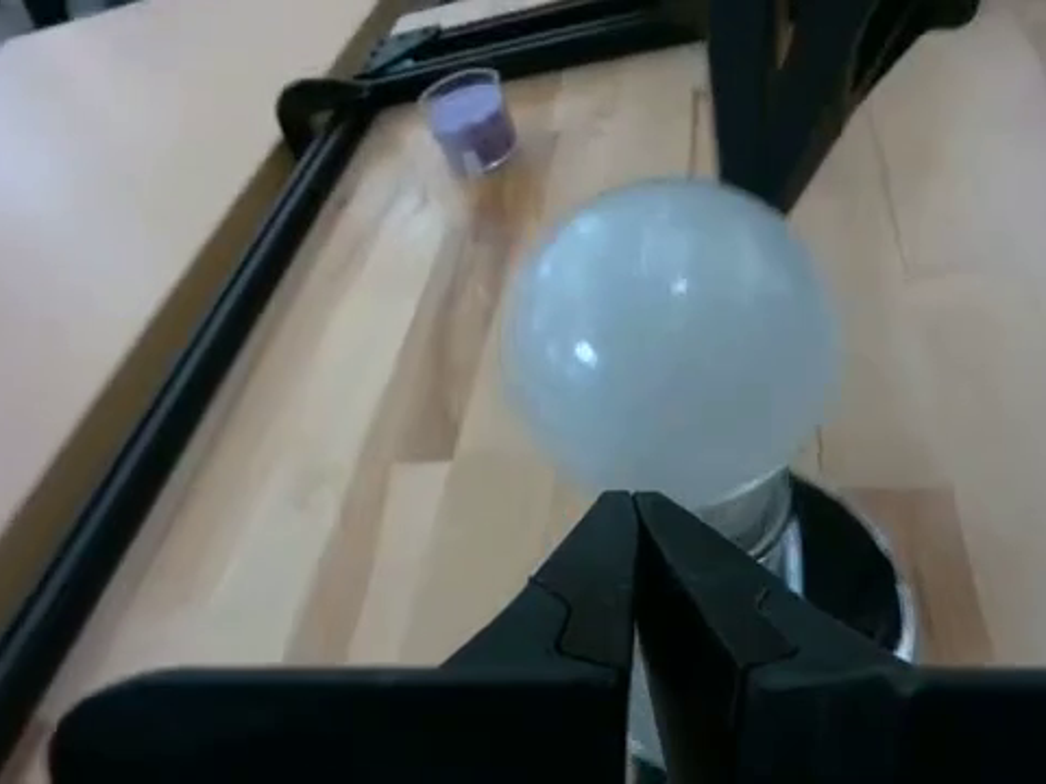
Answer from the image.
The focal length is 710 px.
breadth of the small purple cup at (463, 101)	4.5 centimetres
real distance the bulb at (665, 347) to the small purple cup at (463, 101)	36.6 centimetres
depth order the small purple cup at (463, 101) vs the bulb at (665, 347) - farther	The small purple cup
